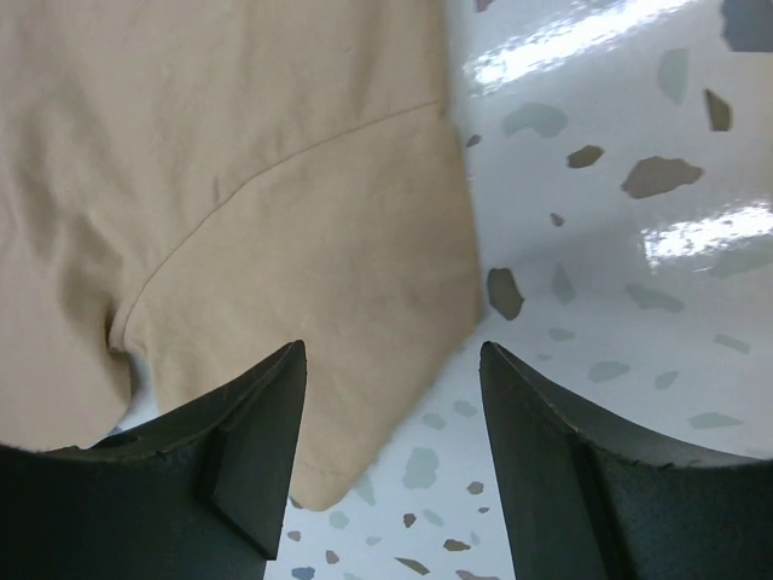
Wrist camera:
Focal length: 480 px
Relative to the gripper, is the tan cloth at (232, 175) on the left? Answer: Yes
What is the depth value of the tan cloth? A rough figure will do. Answer: 8in
